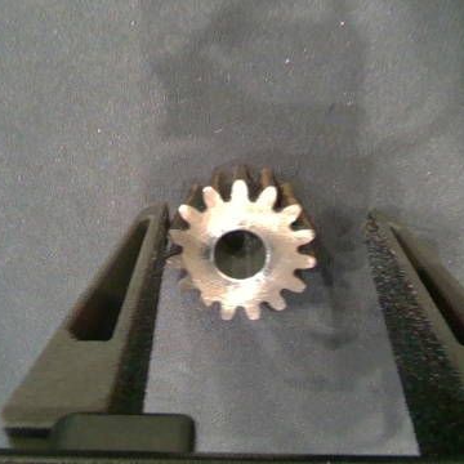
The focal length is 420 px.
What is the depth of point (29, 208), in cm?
14.2
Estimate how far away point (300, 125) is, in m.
0.133
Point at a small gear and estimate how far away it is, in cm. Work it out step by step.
Pixel: (230, 275)
Edge pixels: (186, 201), (304, 286)
Size in the image = √((304 − 186)² + (286 − 201)²) = 145 px
True size ≈ 4.1 cm
Distance from the camera = focal length × true size ÷ size in the image = 420 × 4.1 ÷ 145 = 11.9 cm
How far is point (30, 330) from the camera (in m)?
0.157
